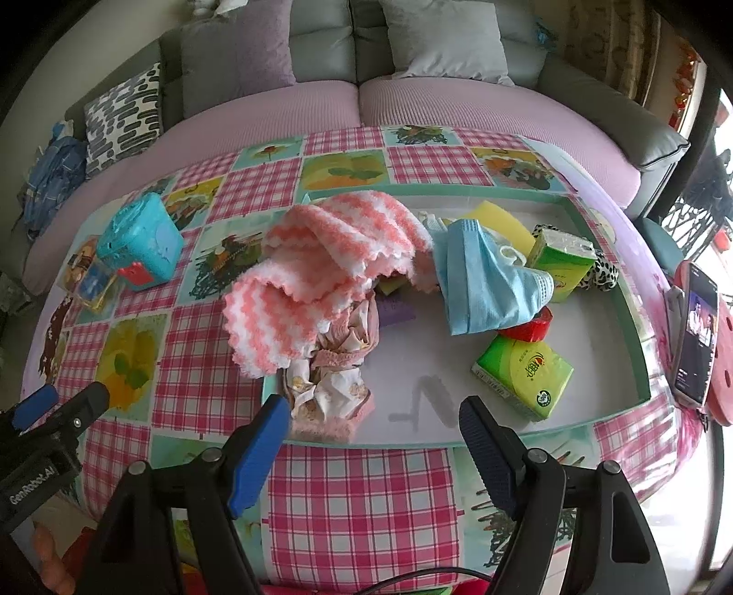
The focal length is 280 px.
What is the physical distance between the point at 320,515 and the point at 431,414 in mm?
102

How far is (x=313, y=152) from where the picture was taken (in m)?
0.362

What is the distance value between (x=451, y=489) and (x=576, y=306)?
7.45 inches

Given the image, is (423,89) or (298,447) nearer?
(298,447)

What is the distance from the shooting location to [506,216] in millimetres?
221

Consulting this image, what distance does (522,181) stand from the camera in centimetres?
30.1

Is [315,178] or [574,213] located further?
[315,178]

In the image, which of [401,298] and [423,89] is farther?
[423,89]

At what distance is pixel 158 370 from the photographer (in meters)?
0.209

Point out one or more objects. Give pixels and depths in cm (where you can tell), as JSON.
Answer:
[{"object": "shallow tray", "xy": [636, 348]}, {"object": "worktop", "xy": [358, 494], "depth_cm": 15.7}, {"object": "lilac-cushioned sofa", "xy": [458, 101], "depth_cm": 47.6}]

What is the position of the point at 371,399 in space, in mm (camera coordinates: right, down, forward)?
(0, 50, 179)

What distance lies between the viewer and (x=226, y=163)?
37.6 cm

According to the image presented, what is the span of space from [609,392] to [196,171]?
64.5 centimetres

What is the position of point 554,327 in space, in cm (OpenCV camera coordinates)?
(15.3, 0.4, 20.0)

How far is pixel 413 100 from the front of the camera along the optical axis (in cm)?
48.2

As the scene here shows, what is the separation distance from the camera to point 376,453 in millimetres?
172

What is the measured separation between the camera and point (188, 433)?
18.2cm

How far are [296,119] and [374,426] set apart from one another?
0.588 metres
